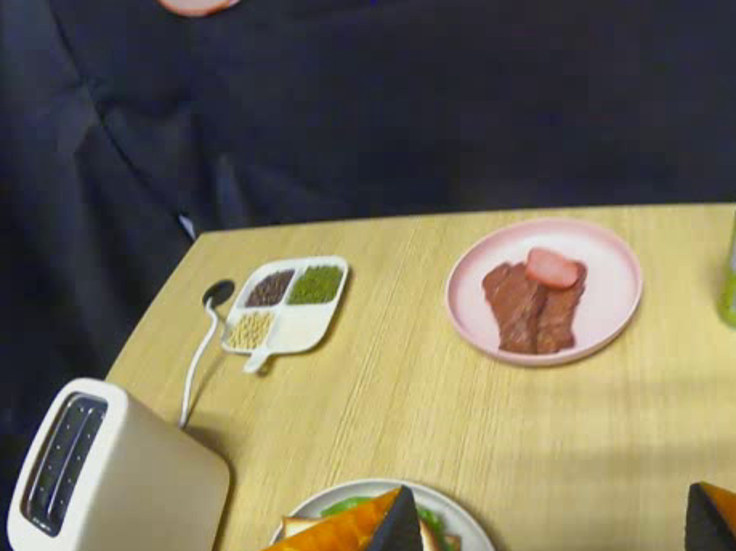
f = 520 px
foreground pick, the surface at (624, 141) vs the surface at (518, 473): The surface at (518, 473)
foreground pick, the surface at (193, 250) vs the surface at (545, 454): The surface at (545, 454)
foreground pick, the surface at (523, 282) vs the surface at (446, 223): The surface at (523, 282)
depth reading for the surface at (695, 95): 497 millimetres
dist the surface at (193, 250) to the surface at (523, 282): 634 millimetres
